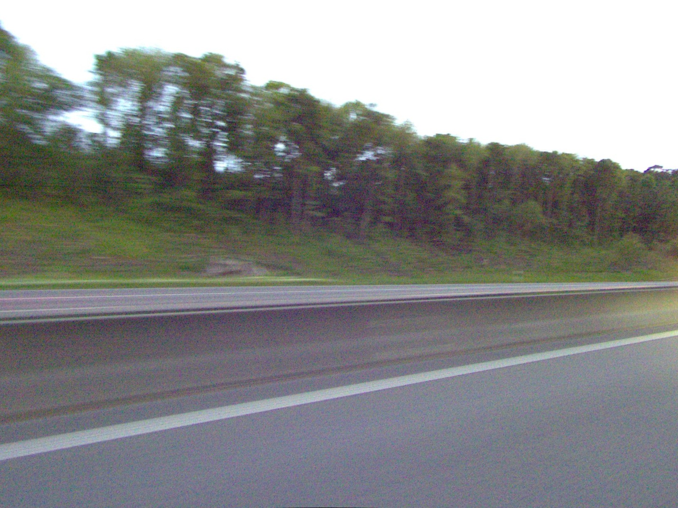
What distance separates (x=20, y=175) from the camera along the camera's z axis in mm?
45509

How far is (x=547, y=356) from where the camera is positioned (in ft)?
21.6

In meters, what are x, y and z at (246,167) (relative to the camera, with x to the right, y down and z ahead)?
(-13.92, -12.56, 62.47)

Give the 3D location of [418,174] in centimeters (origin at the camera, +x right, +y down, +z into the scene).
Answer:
(1438, -1395, 7657)

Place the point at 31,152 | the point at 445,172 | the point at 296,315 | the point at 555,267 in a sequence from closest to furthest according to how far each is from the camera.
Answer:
the point at 296,315, the point at 31,152, the point at 555,267, the point at 445,172

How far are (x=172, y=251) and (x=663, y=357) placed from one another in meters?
45.9

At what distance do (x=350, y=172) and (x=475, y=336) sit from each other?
61.2 metres

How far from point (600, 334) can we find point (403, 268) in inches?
2089

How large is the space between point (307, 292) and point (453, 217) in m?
62.9

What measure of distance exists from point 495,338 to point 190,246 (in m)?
45.9

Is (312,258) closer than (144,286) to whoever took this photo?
No

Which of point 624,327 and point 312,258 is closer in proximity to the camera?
point 624,327

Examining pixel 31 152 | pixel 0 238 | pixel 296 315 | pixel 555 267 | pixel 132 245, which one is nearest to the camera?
pixel 296 315

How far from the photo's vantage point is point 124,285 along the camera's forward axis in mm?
20807

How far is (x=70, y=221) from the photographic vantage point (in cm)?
4490

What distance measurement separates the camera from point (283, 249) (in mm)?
56157

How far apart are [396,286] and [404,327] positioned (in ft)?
64.6

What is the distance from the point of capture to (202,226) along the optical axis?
182 ft

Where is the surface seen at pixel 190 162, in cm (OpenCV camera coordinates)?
(-2052, -1213, 5692)

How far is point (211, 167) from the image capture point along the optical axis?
6167 centimetres

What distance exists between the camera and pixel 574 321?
27.9 feet

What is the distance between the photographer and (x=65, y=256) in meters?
36.8

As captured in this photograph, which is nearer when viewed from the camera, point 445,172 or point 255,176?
point 255,176
